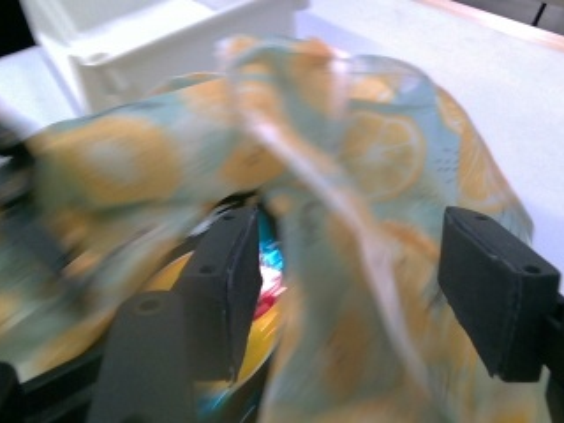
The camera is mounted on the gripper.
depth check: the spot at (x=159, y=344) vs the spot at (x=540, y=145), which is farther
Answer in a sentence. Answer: Checking the spot at (x=159, y=344) against the spot at (x=540, y=145), the farther from the camera turns out to be the spot at (x=540, y=145).
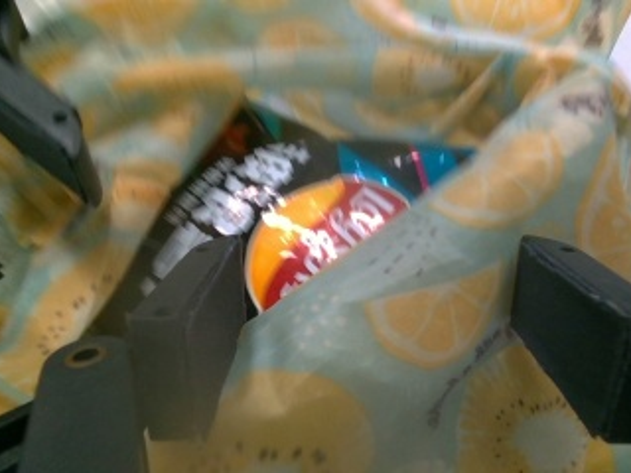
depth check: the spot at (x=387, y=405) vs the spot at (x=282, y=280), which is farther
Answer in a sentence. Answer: Checking the spot at (x=387, y=405) against the spot at (x=282, y=280), the farther from the camera turns out to be the spot at (x=282, y=280).
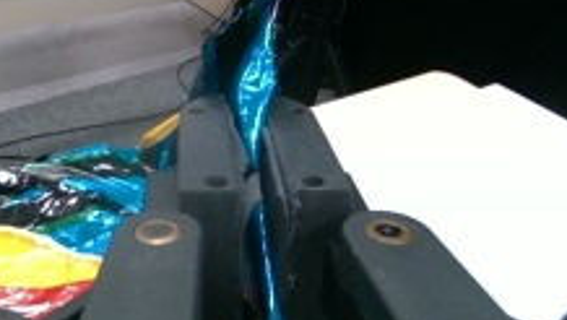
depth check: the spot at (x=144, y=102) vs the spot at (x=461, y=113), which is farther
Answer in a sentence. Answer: Checking the spot at (x=144, y=102) against the spot at (x=461, y=113), the farther from the camera turns out to be the spot at (x=144, y=102).
